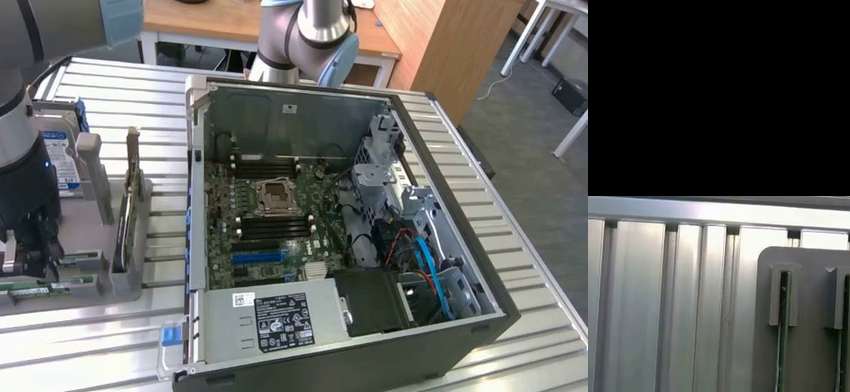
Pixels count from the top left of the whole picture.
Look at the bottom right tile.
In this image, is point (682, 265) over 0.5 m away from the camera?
No.
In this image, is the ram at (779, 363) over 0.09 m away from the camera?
Yes.
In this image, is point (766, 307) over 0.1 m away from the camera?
Yes.
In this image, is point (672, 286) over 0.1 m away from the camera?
Yes.
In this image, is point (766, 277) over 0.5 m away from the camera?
No.
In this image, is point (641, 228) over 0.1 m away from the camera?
Yes.
